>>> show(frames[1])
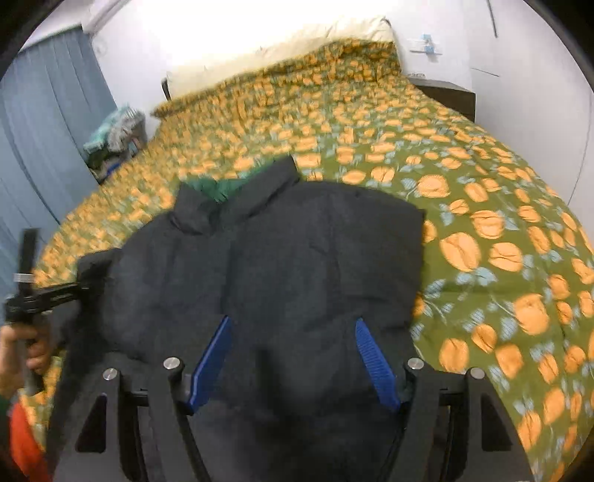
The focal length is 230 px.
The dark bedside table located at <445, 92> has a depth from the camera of 83.6 centimeters.
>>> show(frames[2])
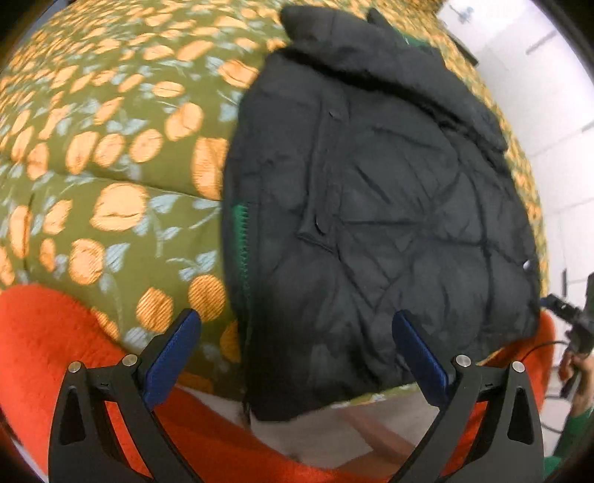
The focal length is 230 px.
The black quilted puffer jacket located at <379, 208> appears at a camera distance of 15.9 centimeters.
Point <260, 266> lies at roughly 12.1 centimeters from the camera.
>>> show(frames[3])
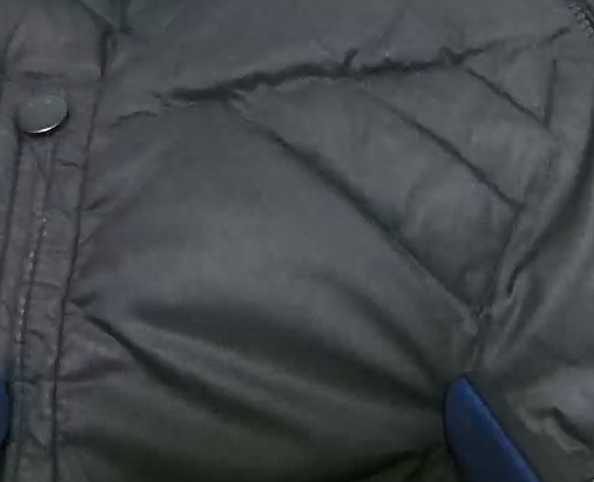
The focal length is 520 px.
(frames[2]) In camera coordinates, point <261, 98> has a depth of 16.0 centimeters.
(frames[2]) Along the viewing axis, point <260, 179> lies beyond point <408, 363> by 5.6 centimeters.
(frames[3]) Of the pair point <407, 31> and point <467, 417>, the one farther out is point <407, 31>.
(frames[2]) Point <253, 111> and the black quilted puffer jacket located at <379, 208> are 12.3 centimeters apart.
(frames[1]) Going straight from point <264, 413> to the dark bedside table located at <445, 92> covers 155.7 centimeters.
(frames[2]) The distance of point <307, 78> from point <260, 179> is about 13.3 centimeters.
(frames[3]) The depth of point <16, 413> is 9.4 centimeters.
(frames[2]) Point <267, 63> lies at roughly 17.8 centimeters from the camera.
